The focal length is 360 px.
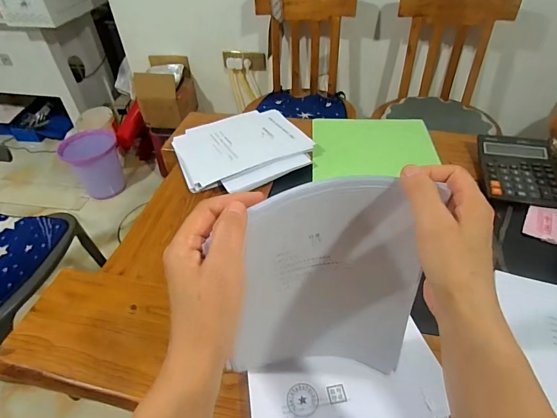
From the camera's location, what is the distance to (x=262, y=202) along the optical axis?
11.06 inches

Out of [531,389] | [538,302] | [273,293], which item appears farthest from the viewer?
[538,302]

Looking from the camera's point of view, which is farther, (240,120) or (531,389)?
(240,120)

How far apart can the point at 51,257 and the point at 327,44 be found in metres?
1.358

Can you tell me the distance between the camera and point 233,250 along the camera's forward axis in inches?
9.59

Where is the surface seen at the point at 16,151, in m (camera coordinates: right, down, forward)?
(-1.727, -0.378, 2.369)

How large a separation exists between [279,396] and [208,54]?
178.3cm

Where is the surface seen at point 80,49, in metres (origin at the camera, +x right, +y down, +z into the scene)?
(-1.203, -0.969, 2.186)

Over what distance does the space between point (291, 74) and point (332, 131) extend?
865 mm

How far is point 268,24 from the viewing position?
5.195 ft

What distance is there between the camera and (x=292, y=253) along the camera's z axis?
34.6 centimetres

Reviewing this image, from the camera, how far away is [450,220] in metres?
0.248

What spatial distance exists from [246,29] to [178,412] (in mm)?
1702

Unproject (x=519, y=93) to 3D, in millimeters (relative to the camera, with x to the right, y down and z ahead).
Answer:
(1131, -544, 1688)

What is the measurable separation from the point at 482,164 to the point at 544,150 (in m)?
0.154

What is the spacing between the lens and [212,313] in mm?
233

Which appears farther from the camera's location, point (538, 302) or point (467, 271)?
point (538, 302)

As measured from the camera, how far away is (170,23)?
1784mm

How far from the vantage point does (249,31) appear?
1.637 metres

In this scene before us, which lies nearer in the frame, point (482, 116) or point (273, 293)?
point (273, 293)

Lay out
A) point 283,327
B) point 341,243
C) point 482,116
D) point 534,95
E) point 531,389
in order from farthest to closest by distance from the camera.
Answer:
point 534,95, point 482,116, point 283,327, point 341,243, point 531,389

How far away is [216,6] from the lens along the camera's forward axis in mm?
1712

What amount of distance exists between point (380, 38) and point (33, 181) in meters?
2.118
